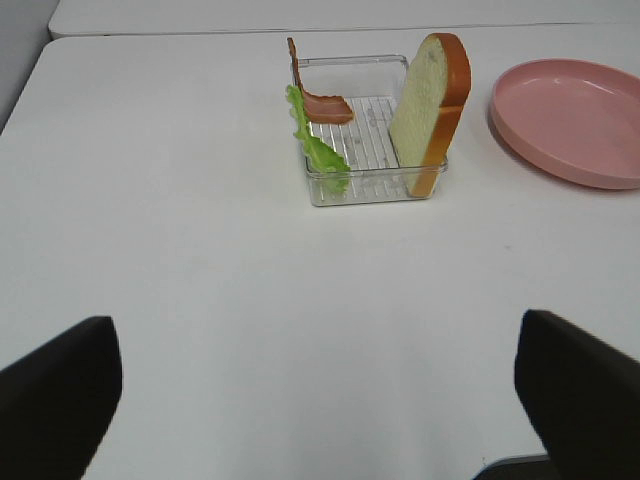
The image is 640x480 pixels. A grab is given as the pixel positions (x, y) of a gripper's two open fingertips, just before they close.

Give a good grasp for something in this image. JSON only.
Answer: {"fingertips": [[338, 150], [379, 204]]}

